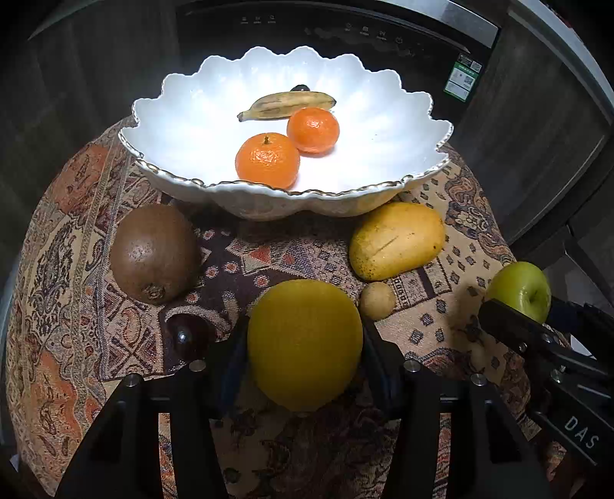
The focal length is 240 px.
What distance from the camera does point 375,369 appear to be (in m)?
0.08

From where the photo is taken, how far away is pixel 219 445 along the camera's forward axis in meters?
0.10

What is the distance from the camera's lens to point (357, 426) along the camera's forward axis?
11.1 centimetres

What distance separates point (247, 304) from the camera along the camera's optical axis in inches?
5.58

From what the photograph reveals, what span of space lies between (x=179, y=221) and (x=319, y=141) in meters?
0.13

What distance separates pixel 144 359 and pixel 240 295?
0.260 feet

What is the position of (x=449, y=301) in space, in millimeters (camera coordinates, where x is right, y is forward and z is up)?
(109, 151, -30)

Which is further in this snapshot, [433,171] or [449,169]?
[449,169]

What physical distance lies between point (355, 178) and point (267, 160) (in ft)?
0.26

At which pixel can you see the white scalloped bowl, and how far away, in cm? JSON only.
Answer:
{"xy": [191, 127], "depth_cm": 19.5}

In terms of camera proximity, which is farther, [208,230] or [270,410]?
[208,230]

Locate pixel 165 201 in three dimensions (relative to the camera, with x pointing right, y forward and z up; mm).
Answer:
(-118, 173, 51)

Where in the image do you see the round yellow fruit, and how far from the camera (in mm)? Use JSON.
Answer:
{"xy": [304, 343], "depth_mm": 88}

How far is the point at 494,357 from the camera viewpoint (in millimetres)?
130

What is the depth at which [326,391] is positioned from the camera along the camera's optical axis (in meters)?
0.09

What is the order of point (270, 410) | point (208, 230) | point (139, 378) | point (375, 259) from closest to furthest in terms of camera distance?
point (139, 378) → point (270, 410) → point (375, 259) → point (208, 230)

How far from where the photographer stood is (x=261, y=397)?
116mm

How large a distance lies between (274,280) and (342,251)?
0.05m

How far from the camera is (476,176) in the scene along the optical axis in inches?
15.07
